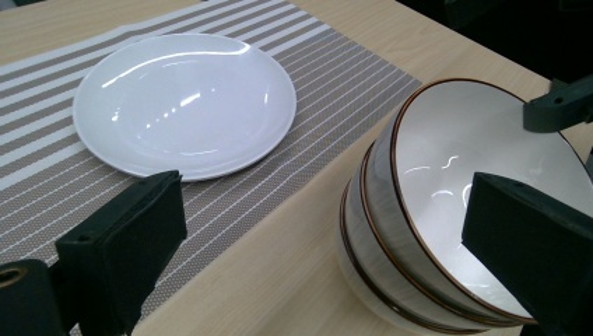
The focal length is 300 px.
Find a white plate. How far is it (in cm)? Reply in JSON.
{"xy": [186, 98], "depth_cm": 30.4}
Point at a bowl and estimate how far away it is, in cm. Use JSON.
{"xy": [453, 136], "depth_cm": 18.3}
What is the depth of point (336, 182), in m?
0.28
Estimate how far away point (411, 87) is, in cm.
37.5
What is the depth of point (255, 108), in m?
0.31
